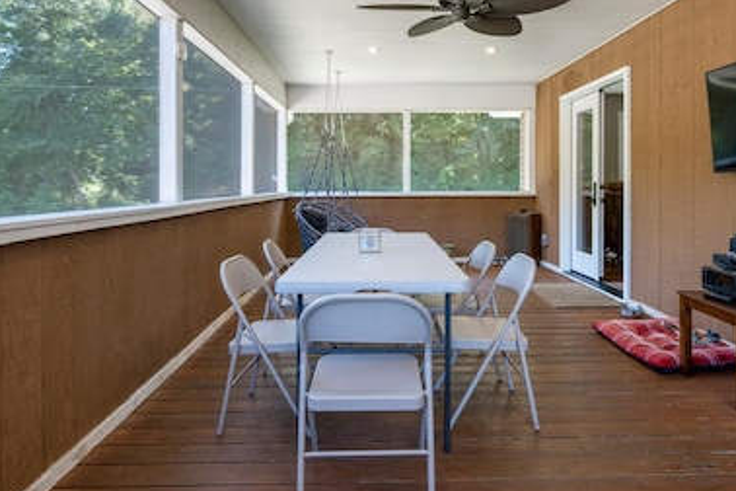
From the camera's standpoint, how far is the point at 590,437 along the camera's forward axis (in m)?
2.39

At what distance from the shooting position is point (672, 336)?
11.7 feet

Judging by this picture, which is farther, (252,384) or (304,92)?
(304,92)

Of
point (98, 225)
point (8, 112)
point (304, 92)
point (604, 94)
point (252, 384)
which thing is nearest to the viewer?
point (8, 112)

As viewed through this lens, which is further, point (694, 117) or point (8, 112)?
point (694, 117)

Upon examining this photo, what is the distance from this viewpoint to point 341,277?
2.11 meters

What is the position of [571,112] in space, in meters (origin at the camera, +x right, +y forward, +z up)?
(2.55, 5.94, 1.69)

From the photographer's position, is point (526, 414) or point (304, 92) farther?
point (304, 92)

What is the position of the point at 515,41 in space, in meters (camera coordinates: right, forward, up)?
(1.57, 4.97, 2.18)

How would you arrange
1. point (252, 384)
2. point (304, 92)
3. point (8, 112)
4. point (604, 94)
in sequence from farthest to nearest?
point (304, 92), point (604, 94), point (252, 384), point (8, 112)

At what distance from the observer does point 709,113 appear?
3.18 meters

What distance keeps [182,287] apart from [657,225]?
12.4 ft

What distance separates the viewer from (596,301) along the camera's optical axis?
4.89m

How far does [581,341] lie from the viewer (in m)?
3.72

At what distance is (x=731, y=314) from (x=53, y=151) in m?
3.34

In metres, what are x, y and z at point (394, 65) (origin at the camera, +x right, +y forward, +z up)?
(0.34, 6.10, 2.34)

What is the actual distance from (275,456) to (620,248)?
590cm

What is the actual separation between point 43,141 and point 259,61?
3.85m

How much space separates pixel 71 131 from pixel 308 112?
5443mm

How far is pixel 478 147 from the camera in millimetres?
7454

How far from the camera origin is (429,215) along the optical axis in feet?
24.8

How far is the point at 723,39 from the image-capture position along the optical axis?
3148 millimetres

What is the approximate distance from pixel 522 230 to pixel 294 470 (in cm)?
542
